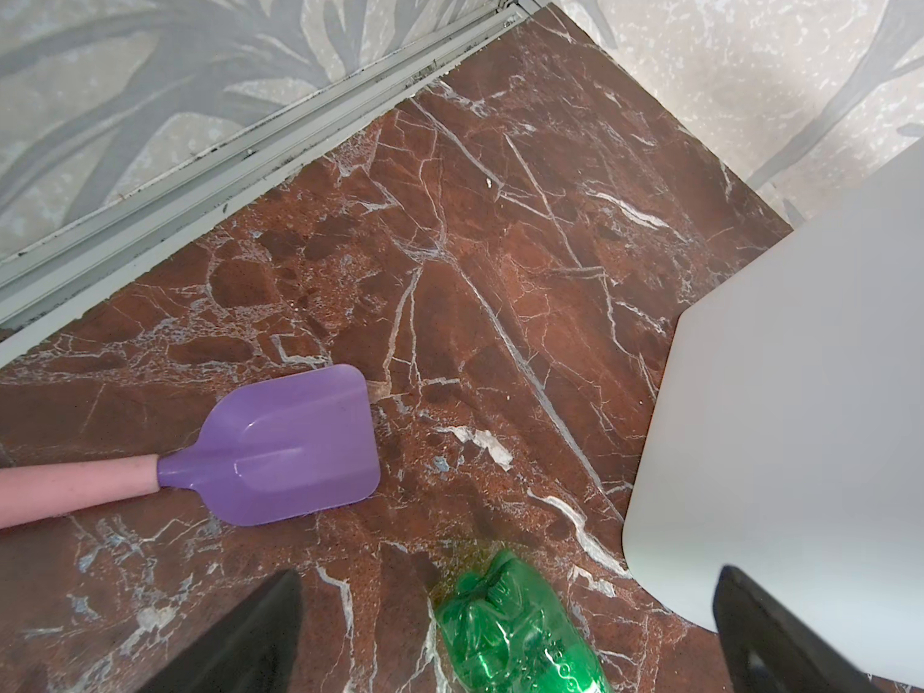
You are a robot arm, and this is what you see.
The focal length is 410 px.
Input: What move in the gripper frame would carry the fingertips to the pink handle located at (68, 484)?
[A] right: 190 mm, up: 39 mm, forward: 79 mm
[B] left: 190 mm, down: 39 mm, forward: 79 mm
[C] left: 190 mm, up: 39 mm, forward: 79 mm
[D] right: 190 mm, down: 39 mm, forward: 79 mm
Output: [B] left: 190 mm, down: 39 mm, forward: 79 mm
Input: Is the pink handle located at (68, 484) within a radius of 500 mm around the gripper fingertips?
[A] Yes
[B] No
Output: [A] Yes
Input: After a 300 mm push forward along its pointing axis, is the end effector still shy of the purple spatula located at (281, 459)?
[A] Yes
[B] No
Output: [B] No
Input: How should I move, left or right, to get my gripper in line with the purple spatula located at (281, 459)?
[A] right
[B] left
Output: [B] left
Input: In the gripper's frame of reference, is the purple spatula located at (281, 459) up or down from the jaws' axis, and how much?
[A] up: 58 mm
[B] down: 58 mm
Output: [B] down: 58 mm
